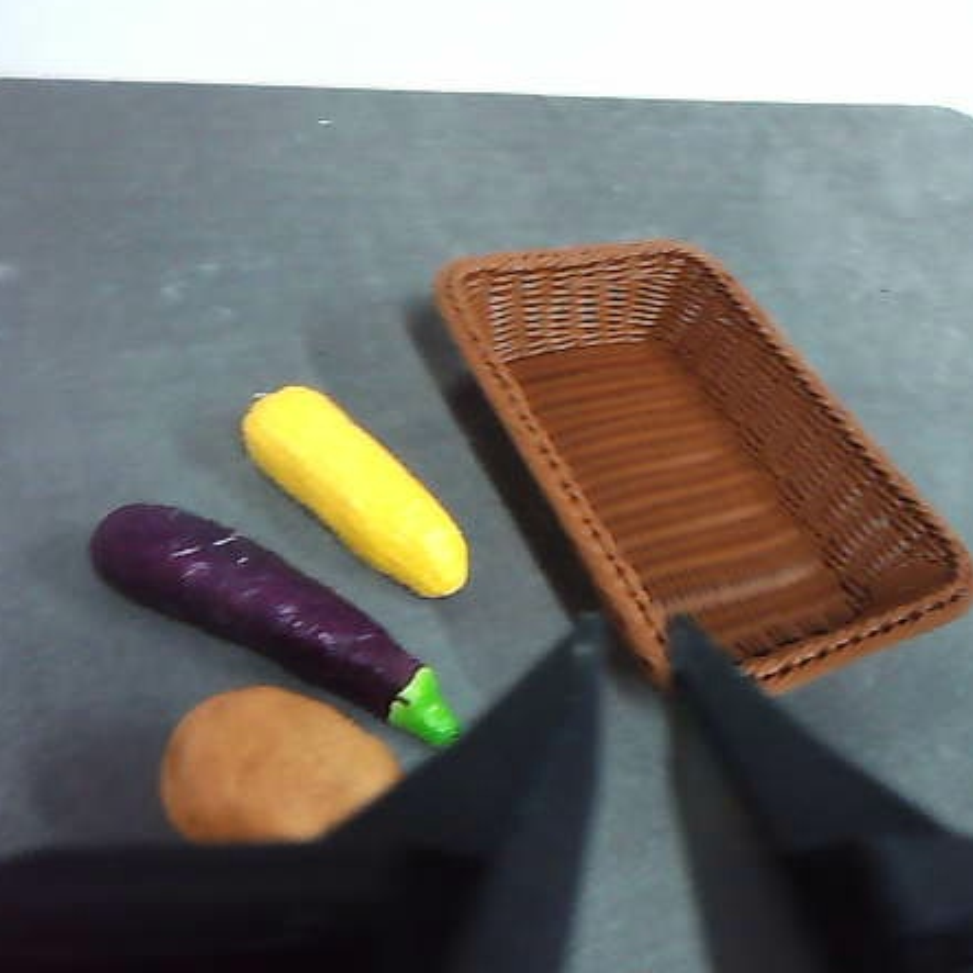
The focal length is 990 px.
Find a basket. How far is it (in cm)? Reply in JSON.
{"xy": [717, 490], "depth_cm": 57.1}
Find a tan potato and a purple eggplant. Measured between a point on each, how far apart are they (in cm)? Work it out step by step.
Tan potato: pixel (262, 763), depth ≈ 33.3 cm
Purple eggplant: pixel (174, 561), depth ≈ 39.8 cm
Offset in the image plane ≈ 8.4 cm
Depth offset = 39.8 - 33.3 = 6.5 cm
Straight-line distance = √(offset in the image plane² + depth offset²) = √(8.4² + 6.5²) = 10.6 cm
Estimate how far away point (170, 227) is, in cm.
59.4
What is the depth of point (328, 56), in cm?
74.4
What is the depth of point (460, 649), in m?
0.45
